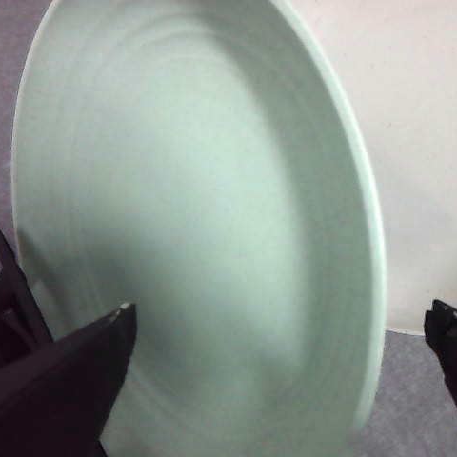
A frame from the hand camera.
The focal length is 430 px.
Lining up with the green plate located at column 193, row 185 — what's the left/right and up/down move for the gripper?
Left: 35 mm, up: 29 mm
How far is it, along the gripper's heading, from the fingertips to the green plate?
47 mm
